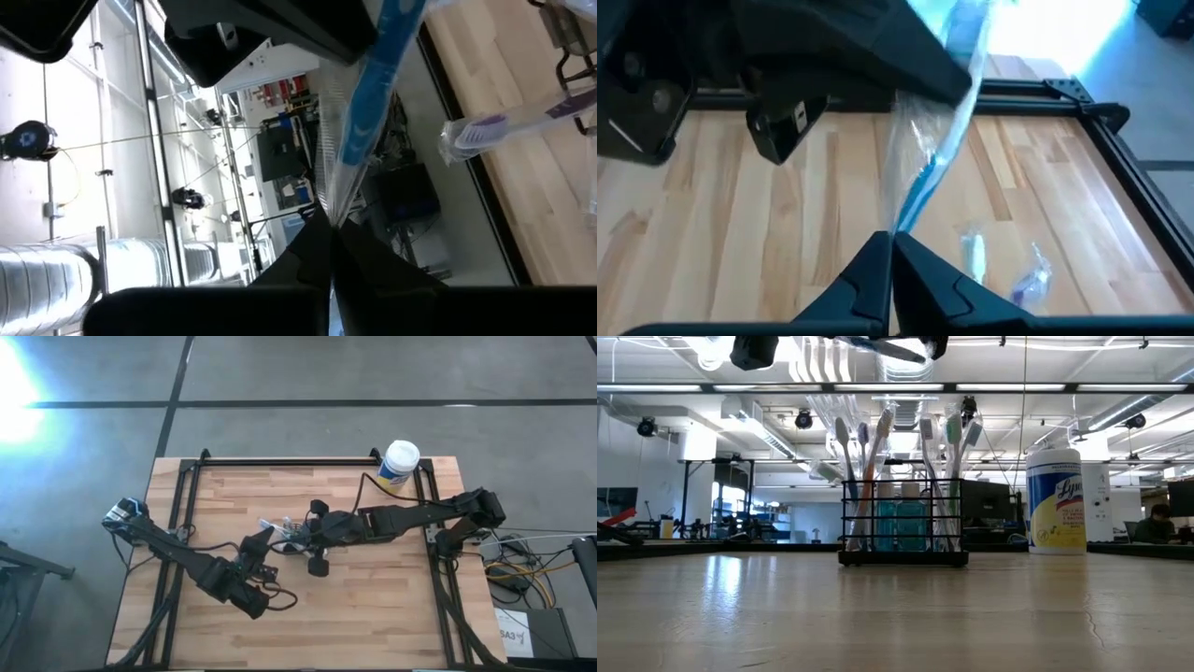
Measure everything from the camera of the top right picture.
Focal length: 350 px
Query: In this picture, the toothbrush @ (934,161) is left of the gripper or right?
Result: right
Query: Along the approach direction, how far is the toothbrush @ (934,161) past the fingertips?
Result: 3 centimeters
